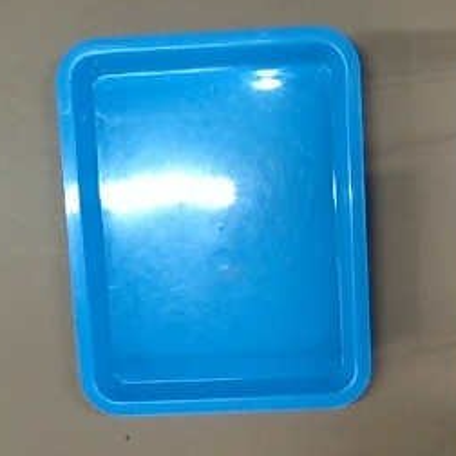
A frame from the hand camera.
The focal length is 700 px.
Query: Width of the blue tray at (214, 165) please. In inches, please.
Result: about 10.3in
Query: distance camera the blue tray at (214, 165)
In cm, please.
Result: about 63.4cm
